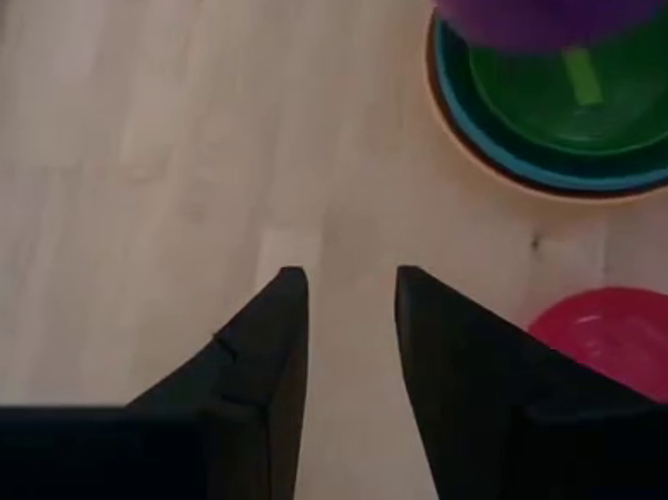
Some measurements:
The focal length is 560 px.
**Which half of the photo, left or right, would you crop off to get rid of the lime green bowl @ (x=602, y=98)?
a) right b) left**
a

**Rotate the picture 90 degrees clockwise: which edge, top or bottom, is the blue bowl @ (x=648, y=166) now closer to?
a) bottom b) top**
a

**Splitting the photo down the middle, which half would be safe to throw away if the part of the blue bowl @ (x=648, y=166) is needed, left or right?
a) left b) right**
a

